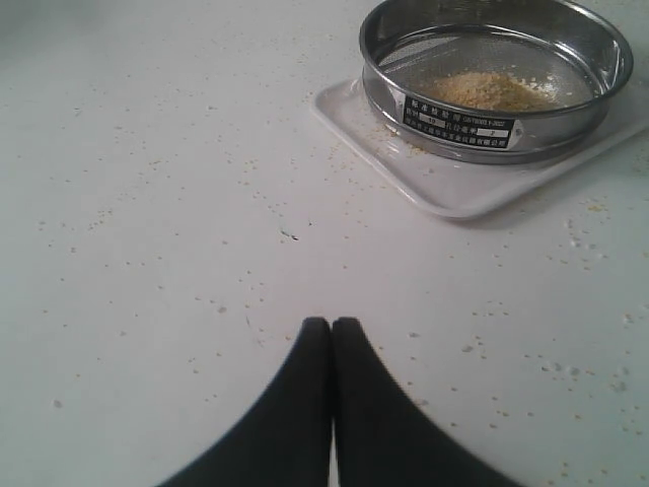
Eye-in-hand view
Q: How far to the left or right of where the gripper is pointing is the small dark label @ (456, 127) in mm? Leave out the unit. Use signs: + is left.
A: -89
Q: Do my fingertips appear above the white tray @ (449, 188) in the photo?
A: no
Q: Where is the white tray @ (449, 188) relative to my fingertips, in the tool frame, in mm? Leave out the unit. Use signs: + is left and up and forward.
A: (-86, -28, +230)
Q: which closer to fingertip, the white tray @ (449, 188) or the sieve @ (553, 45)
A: white tray
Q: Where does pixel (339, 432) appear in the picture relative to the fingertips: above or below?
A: below
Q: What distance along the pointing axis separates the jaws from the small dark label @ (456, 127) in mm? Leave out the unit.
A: 238
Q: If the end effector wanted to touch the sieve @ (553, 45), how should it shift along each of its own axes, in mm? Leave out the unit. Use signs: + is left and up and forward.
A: (-200, +61, +366)
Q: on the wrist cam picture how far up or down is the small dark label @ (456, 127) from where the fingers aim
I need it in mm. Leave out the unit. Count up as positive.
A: +13
